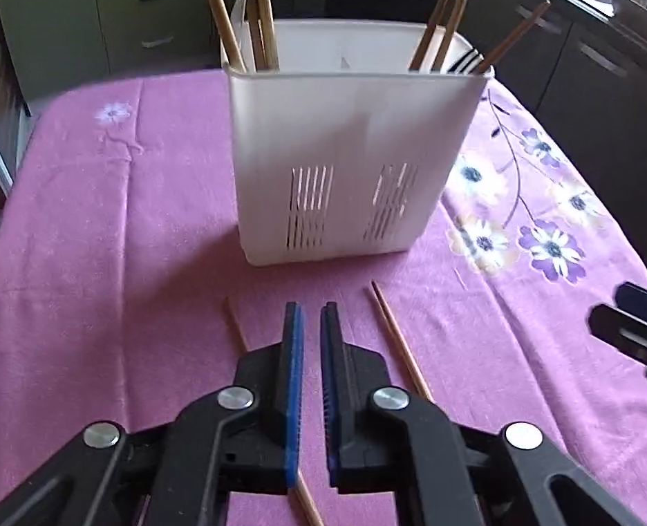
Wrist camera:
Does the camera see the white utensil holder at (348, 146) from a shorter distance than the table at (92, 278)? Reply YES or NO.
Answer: YES
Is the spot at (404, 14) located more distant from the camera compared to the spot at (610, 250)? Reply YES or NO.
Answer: YES
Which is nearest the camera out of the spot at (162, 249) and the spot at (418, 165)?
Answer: spot at (418, 165)
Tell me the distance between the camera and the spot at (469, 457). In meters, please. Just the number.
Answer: 0.076
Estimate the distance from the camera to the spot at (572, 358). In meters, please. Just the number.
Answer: 0.282
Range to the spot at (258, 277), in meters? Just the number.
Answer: 0.299
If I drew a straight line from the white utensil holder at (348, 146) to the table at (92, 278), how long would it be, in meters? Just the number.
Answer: 0.206
